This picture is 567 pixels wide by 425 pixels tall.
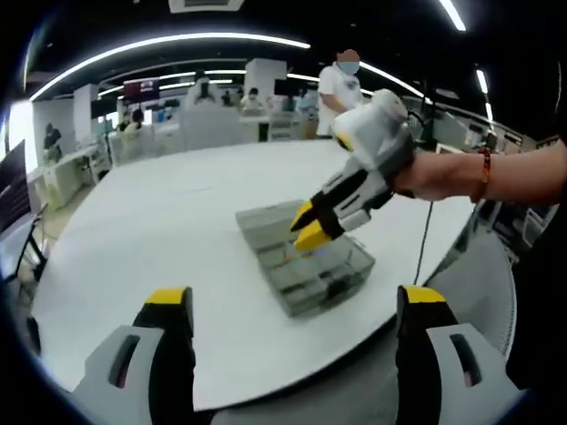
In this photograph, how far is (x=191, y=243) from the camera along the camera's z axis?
37.7 cm

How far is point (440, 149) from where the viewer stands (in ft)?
3.051

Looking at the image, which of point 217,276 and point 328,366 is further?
point 217,276

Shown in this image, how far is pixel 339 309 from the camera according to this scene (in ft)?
0.855

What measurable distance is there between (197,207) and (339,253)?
1.272 ft

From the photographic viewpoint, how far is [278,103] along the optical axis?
3427 mm

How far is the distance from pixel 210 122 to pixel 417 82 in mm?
5054

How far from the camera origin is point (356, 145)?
0.166 m

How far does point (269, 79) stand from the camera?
3.801m

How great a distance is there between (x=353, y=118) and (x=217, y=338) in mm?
312

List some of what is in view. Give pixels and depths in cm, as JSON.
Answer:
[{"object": "worktop", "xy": [175, 221], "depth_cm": 43.9}]

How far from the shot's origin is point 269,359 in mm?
194

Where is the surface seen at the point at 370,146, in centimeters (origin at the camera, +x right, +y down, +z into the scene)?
(8.1, -6.2, 15.9)

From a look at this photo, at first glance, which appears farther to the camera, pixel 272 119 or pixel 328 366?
pixel 272 119

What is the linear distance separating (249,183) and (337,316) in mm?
513

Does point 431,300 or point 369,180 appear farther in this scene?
point 369,180

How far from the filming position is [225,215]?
0.475m

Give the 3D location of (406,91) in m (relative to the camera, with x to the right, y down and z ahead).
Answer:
(3.150, -3.118, 3.505)
